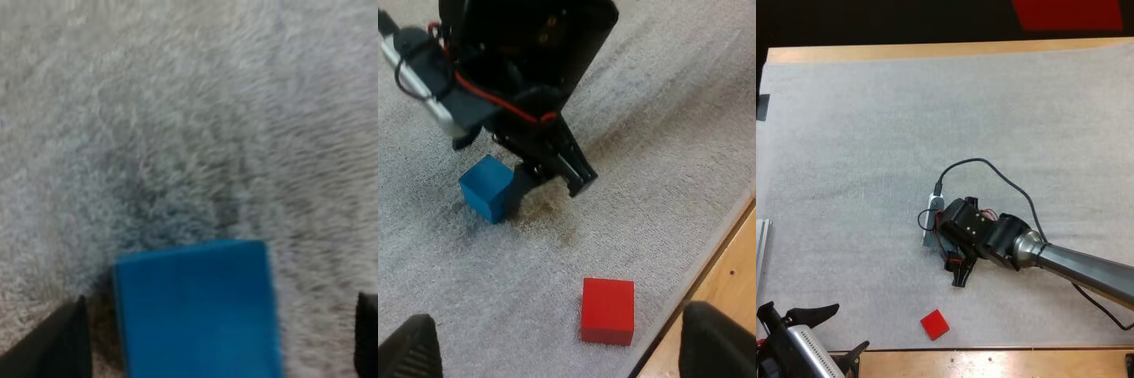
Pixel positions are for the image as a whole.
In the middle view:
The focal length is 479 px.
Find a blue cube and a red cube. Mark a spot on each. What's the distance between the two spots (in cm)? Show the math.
Blue cube: at (488, 188), depth ≈ 41.8 cm
Red cube: at (608, 309), depth ≈ 33.4 cm
Offset across the image ≈ 12.6 cm
Depth offset = 41.8 − 33.4 = 8.4 cm
Straight-line distance = √(offset across the image² + depth offset²) = √(12.6² + 8.4²) = 15.1 cm
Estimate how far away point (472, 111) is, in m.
0.286
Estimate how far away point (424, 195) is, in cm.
47.2
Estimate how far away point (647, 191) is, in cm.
45.5
